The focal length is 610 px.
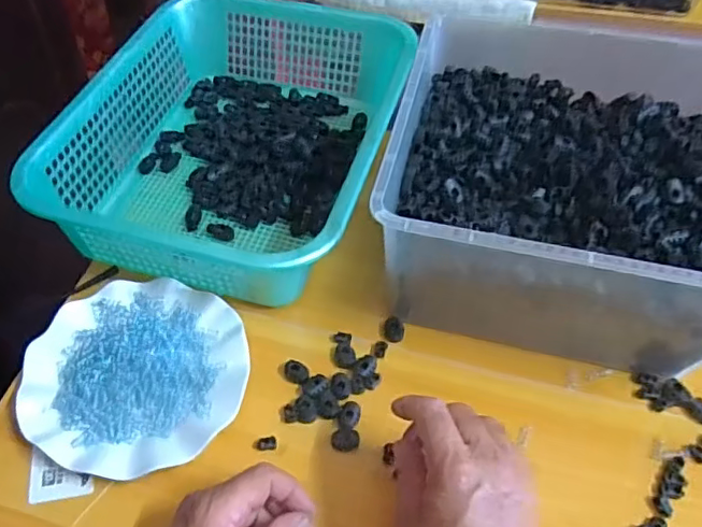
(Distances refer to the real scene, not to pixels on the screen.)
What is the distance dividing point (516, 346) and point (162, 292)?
31.4 cm

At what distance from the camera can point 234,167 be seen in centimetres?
66.0

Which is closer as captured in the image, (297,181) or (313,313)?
(313,313)

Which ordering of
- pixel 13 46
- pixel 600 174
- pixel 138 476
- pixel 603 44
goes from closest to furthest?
pixel 138 476 < pixel 600 174 < pixel 603 44 < pixel 13 46

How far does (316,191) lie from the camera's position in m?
0.644

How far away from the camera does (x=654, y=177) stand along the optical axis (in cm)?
56.4

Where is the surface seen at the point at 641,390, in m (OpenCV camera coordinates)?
(0.230, 0.104, 0.522)

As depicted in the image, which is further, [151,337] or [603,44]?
[603,44]

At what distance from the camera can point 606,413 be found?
0.512m

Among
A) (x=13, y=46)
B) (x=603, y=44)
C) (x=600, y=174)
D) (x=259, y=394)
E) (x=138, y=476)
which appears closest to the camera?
(x=138, y=476)

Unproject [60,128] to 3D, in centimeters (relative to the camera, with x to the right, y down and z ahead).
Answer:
(-27.6, -12.8, 56.2)

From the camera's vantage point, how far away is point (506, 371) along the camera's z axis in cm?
53.5

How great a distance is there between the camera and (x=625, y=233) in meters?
0.521

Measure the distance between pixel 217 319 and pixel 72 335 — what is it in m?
0.128

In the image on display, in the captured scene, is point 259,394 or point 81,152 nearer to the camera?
point 259,394

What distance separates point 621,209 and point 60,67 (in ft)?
2.307

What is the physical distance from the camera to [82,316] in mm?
516

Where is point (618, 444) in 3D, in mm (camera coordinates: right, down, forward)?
(204, 142, 498)

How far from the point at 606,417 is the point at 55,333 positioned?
1.511ft

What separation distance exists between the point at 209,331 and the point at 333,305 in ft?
0.436

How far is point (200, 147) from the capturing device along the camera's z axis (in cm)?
68.2

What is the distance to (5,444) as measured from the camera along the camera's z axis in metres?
0.449

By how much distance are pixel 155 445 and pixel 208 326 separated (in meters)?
0.112
